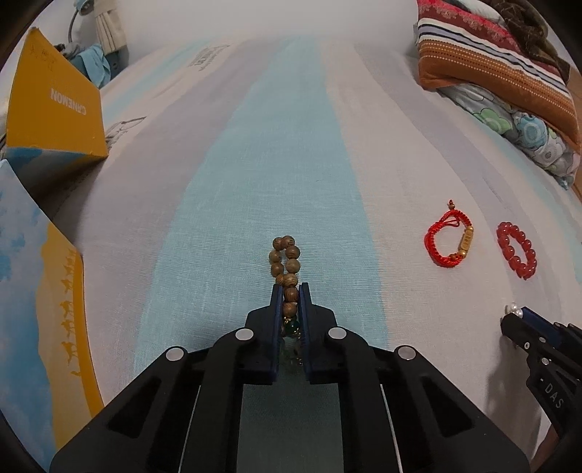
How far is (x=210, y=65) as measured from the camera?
48.7cm

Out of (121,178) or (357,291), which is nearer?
(357,291)

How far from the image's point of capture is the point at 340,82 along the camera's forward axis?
15.33 inches

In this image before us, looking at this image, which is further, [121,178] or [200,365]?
[121,178]

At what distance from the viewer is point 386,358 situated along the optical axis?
2.64 inches

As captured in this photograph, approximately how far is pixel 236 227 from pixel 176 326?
0.256 feet

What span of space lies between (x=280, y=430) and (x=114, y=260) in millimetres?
162

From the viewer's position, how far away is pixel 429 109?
1.209 ft

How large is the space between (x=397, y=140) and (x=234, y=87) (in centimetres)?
32.2

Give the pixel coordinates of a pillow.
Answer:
(502, 76)

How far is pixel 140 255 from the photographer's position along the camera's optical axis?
0.452ft

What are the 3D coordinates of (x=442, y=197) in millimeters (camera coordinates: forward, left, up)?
(184, -154, 43)

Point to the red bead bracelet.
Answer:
(516, 251)

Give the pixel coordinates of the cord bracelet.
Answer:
(449, 237)

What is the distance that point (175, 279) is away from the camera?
129mm

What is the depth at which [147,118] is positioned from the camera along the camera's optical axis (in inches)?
11.47

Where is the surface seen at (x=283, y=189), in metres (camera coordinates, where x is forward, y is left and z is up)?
(0.177, 0.005, 0.040)

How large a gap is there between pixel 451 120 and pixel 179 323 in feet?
1.932

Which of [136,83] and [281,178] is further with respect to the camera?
[136,83]

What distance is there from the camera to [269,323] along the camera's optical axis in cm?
8.6

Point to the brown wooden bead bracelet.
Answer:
(286,262)
